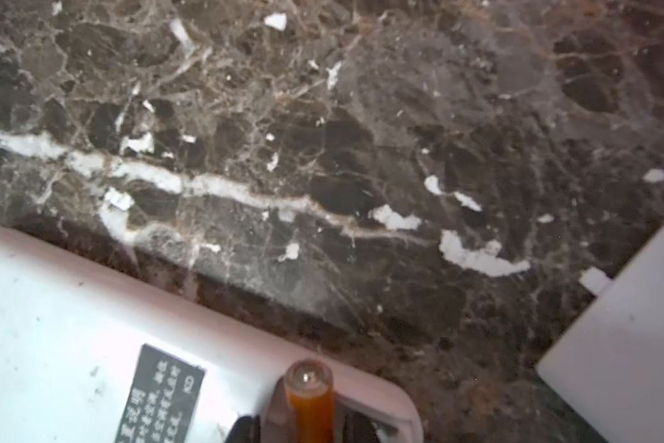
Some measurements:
Is the remote control right or left of the gripper's fingertips from this viewpoint? Return JSON.
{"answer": "left"}
Moving the gripper 1.3 inches ahead, are its fingertips left short of the remote control? Return JSON.
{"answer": false}
